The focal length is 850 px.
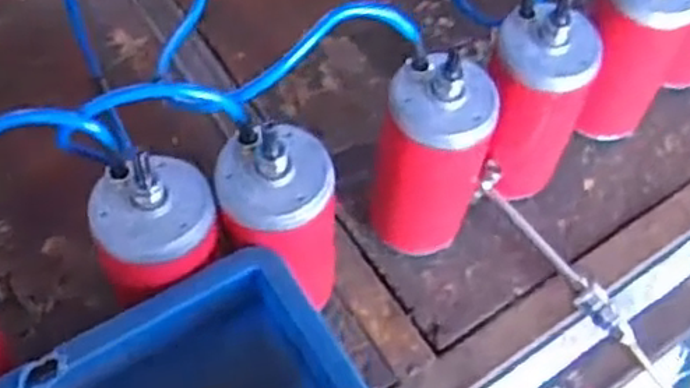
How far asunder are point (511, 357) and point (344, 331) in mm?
133

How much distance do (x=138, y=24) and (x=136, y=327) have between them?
1.183 feet

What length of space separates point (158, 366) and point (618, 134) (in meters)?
0.449

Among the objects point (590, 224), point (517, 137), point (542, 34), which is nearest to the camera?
point (542, 34)

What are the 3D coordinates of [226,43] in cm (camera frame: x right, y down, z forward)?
(-10.9, -13.8, 78.6)

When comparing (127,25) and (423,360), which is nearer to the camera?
(423,360)

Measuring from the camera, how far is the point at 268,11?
0.813 meters

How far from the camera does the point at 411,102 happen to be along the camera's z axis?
0.556 meters

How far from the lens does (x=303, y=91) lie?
77.2cm

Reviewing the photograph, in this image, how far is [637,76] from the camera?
28.44 inches

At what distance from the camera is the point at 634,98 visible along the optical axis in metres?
0.738

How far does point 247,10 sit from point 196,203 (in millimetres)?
342

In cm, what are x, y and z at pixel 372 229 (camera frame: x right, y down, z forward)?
(2.3, 3.0, 70.5)

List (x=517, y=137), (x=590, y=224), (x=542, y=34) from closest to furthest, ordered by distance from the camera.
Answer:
(x=542, y=34) → (x=517, y=137) → (x=590, y=224)

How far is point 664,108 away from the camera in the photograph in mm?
771

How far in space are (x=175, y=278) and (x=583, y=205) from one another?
14.36 inches

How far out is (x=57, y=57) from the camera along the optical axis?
785 millimetres

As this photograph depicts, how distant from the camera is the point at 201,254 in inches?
21.60

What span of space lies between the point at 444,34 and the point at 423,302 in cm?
27.7

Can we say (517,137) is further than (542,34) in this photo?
Yes

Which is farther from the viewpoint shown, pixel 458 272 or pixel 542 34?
pixel 458 272

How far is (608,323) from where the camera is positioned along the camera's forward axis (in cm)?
65.9

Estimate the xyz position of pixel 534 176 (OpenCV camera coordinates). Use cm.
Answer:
(15.4, -1.4, 68.6)
